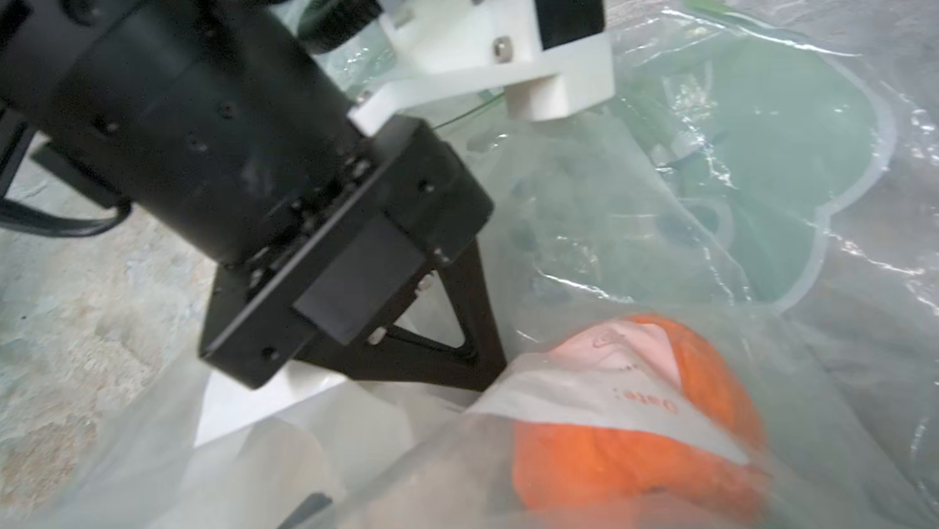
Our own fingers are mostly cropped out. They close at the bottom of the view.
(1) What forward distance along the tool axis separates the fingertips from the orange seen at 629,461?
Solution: ~0.8 inches
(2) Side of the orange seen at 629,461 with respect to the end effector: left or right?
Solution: Right
